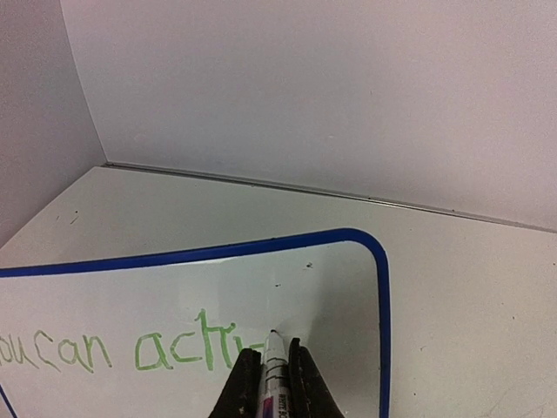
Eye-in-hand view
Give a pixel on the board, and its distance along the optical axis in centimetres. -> <174, 296>, 13.7 centimetres
